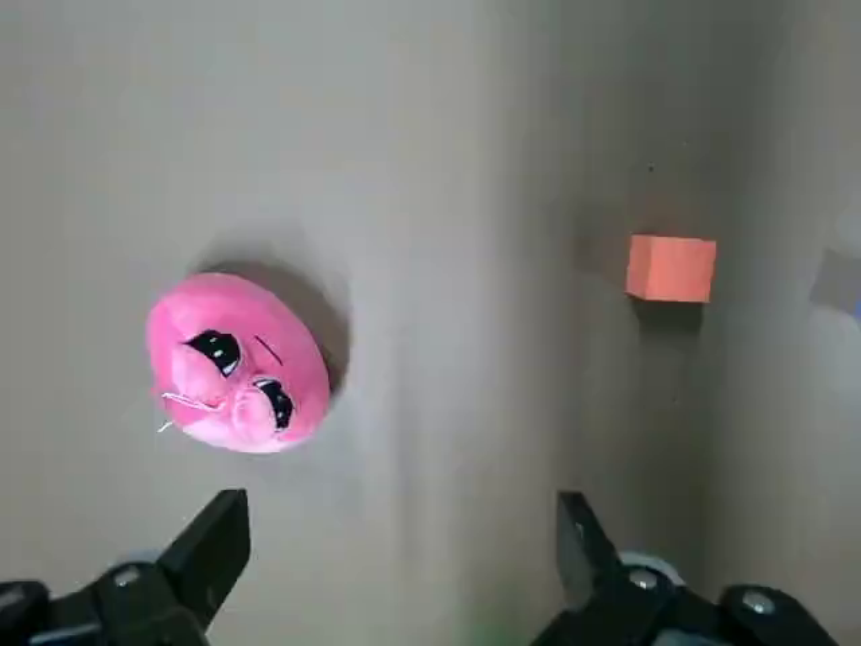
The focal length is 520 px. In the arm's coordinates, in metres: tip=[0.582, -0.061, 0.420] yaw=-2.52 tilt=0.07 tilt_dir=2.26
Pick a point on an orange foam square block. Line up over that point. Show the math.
Orange foam square block: at (667, 268)
Spot straight below the gripper: (430, 301)
Error right in the image ≈ 0.233 m
Error up in the image ≈ 0.041 m
Image right, in the arm's axes = (cos(yaw), sin(yaw)) = (cos(-2.52), sin(-2.52)) = (-0.813, -0.582)
Image up, in the arm's axes = (-sin(yaw), cos(yaw)) = (0.582, -0.813)
Move = error right × image right + error up × image up = 0.233 × (-0.813, -0.582) + 0.041 × (0.582, -0.813) = (-0.166, -0.169) m
Target = tip + move = (0.582, -0.061) + (-0.166, -0.169) = (0.416, -0.230) m
Distance to move = √((-0.166)² + (-0.169)²) = 0.237 m
Lined up to begin with (within 0.02 m)? 0.237 ≥ 0.02, so no
